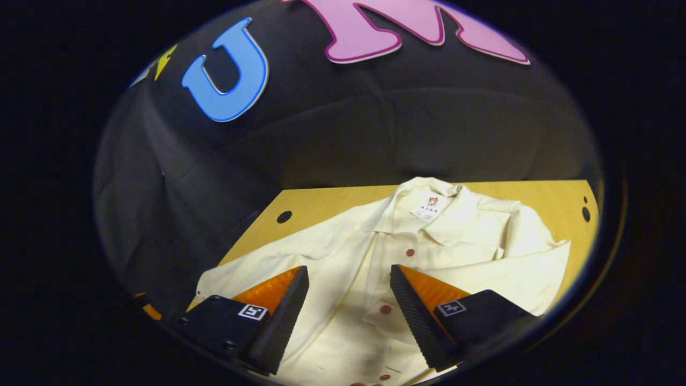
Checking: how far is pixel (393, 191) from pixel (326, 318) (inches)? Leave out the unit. 13
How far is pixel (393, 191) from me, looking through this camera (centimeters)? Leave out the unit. 39
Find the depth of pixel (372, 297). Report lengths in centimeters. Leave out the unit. 22
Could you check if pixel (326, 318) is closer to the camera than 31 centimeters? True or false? true
